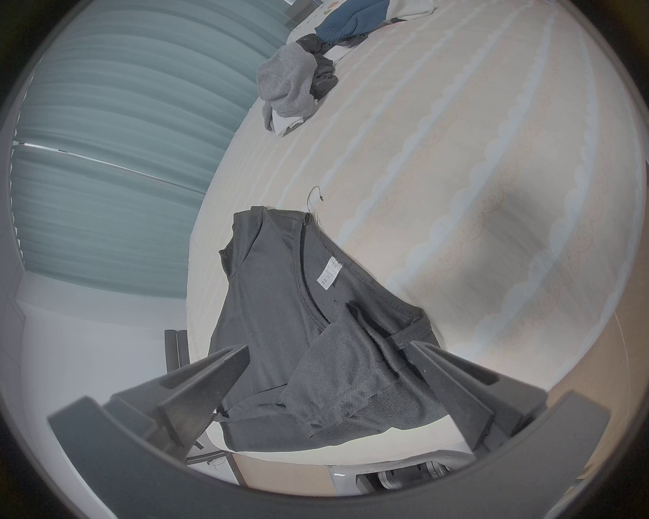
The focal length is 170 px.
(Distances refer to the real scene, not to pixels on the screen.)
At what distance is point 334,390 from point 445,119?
27.7cm

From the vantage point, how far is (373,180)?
17.5cm

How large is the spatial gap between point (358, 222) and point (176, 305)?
2.991 m

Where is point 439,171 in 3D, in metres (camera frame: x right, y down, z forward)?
(0.102, -0.079, 0.128)

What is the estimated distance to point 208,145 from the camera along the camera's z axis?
1083 millimetres

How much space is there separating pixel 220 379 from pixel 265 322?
20.4 cm

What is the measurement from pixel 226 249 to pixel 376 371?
1.381ft

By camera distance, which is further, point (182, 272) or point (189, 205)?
point (182, 272)

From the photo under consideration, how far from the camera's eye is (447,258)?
11.7 cm

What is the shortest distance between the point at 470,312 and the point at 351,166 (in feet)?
0.638

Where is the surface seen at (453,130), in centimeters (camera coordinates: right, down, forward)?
(12.3, -12.3, 11.8)

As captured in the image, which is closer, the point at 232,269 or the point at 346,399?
the point at 346,399

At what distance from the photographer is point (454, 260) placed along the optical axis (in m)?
0.113

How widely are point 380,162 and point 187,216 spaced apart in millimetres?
1872

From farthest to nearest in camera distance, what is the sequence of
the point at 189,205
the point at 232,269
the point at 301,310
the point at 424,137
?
the point at 189,205, the point at 232,269, the point at 301,310, the point at 424,137

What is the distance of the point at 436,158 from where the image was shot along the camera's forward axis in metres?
0.130

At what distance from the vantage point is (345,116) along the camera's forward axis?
0.222 metres

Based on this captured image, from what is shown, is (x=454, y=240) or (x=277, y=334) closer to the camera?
(x=454, y=240)

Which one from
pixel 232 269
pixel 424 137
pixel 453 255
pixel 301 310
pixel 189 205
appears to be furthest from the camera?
pixel 189 205

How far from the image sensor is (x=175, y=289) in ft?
6.454

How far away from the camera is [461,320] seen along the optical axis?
10.2 cm

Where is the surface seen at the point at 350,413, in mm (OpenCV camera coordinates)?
(22, 131, 119)

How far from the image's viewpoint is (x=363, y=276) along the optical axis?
0.161 m
